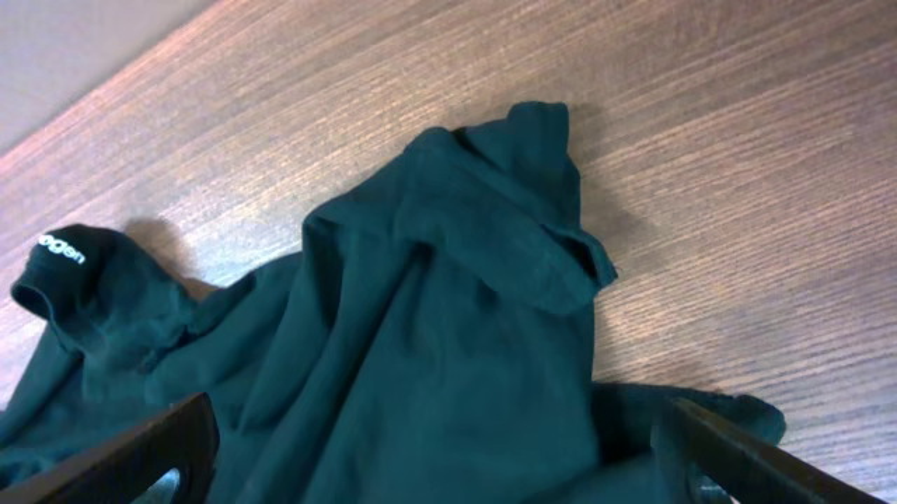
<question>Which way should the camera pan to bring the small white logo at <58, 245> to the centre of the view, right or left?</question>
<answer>left</answer>
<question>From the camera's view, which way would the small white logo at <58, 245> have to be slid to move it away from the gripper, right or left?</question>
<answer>left</answer>
